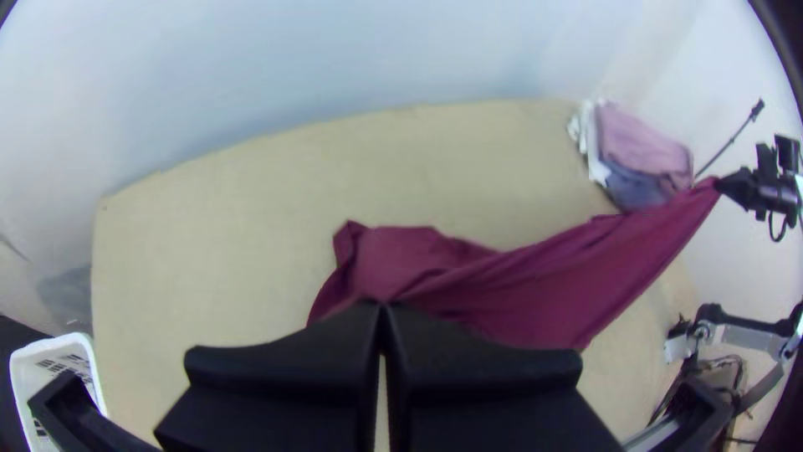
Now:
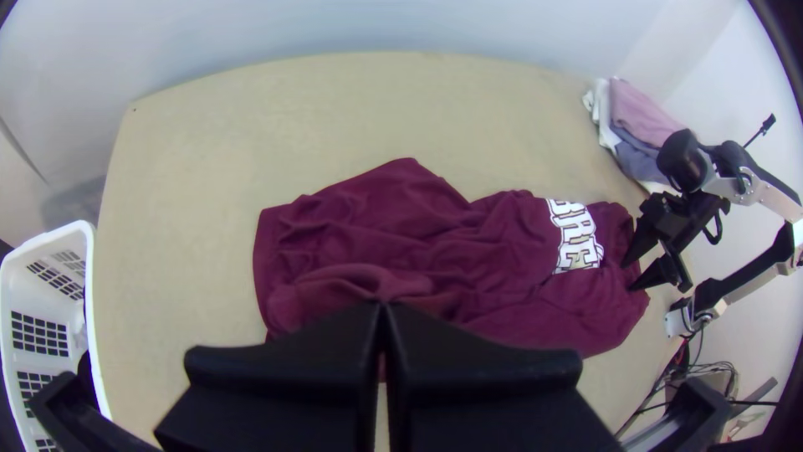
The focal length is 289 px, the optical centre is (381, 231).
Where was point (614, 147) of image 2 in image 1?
[604, 181]
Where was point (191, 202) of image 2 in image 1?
[178, 323]
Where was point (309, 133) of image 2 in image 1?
[281, 239]
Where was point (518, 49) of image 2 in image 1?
[496, 82]
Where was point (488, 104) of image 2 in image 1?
[469, 164]
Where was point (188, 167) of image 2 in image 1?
[168, 285]
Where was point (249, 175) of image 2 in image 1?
[229, 294]
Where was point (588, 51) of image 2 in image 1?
[569, 67]
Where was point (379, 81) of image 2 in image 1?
[349, 159]
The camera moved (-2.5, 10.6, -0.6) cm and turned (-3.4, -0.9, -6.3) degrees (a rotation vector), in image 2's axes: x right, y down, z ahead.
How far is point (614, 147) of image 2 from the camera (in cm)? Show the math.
In image 1: (604, 181)
Lens distortion: too large to triangulate
Depth ≈ 46.4 cm
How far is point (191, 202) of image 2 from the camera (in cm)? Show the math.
In image 1: (178, 323)
Lens distortion: too large to triangulate
Depth ≈ 29.7 cm
